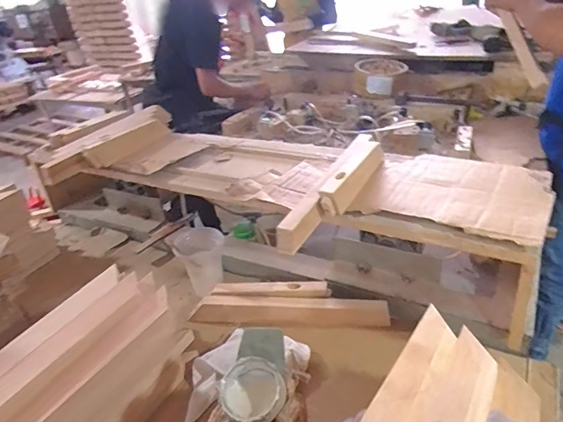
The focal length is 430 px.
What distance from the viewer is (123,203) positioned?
1.408 m

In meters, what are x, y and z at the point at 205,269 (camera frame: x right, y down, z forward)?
(-0.182, 0.140, 1.032)

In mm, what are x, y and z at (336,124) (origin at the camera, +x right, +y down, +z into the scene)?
(246, -388, 1888)

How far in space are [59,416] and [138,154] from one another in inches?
31.14

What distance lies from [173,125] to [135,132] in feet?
2.466

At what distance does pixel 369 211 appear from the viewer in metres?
0.816

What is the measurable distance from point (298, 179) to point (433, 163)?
320 mm

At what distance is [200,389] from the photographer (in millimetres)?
808

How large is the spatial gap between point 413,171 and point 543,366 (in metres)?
0.455

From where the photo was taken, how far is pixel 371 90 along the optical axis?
1.931 meters

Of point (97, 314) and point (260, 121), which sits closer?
point (97, 314)

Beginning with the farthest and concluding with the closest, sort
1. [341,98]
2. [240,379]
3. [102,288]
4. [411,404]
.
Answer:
[341,98] > [102,288] > [240,379] > [411,404]

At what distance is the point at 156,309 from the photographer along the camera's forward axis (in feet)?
2.612

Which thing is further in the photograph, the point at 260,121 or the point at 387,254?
the point at 260,121

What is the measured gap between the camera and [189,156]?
1.203 metres

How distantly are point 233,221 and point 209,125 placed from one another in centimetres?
64.1

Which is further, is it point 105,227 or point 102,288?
point 105,227

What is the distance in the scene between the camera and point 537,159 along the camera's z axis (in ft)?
4.452

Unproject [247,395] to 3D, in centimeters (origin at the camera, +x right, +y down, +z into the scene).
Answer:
(-4.9, 27.1, 62.7)

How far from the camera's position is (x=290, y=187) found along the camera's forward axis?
928 mm

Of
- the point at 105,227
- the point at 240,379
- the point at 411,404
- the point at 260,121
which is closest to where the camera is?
the point at 411,404

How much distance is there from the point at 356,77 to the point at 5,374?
1.769 m

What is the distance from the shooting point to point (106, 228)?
139.6cm
